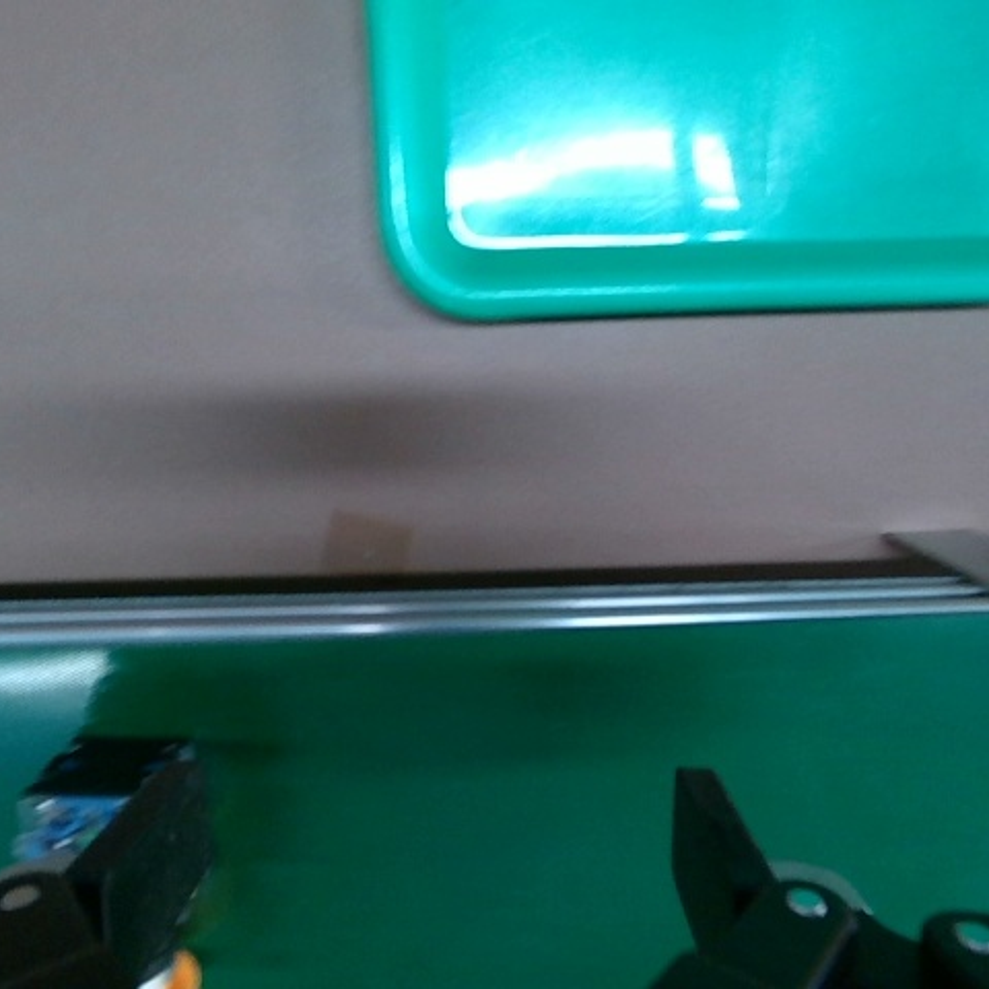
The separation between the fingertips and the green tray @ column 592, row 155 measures 199 mm.
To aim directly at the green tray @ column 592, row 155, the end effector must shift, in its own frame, up.
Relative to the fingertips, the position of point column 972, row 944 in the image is lower.
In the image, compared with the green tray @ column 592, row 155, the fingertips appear lower.
